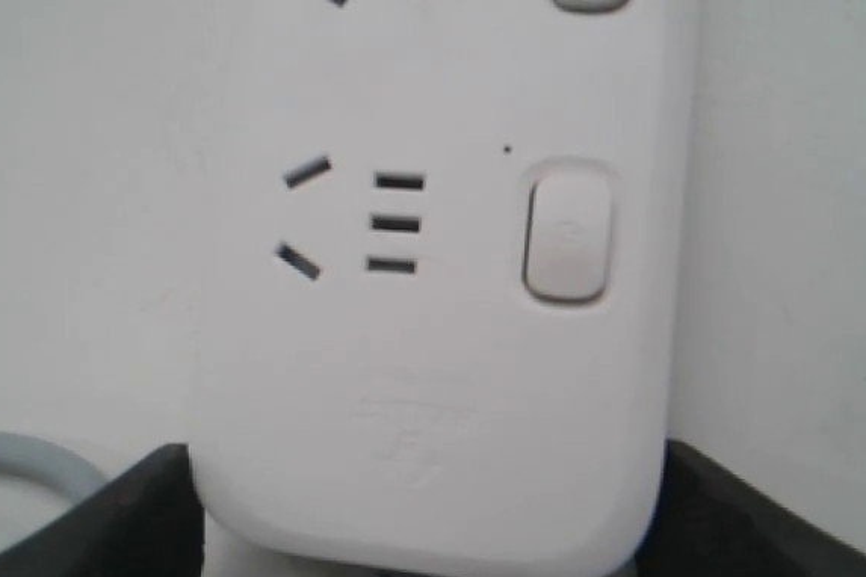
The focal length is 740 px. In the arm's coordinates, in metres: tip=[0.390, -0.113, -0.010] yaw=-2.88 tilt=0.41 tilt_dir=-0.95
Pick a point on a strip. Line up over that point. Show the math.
Strip: at (419, 364)
Going straight down, the gripper lands at: (426, 526)
Gap right in the picture: about 0.001 m
Gap up in the picture: about 0.027 m
Picture right, in the arm's axes = (cos(yaw), sin(yaw)) = (cos(-2.88), sin(-2.88)) = (-0.966, -0.259)
Picture up, in the arm's axes = (-sin(yaw), cos(yaw)) = (0.259, -0.966)
Move = gap right * picture right + gap up * picture up = 0.001 * (-0.966, -0.259) + 0.027 * (0.259, -0.966) = (0.006, -0.026) m
Target = tip + move = (0.390, -0.113) + (0.006, -0.026) = (0.396, -0.139) m
Distance to move = sqrt(0.006^2 + (-0.026)^2) = 0.027 m
Lined up already (within 0.02 m)? 0.027 >= 0.02, so no
